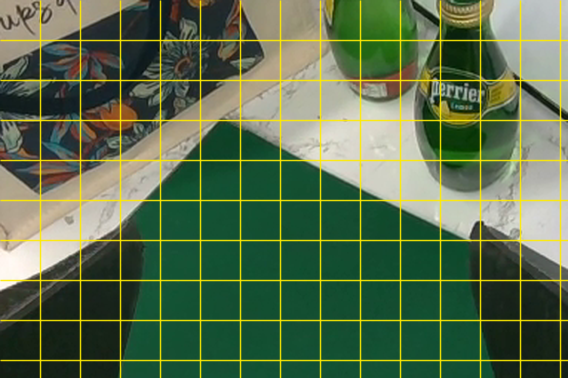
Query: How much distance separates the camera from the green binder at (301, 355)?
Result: approximately 37.0 centimetres
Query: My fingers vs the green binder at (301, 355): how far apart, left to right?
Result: 0.4 centimetres left
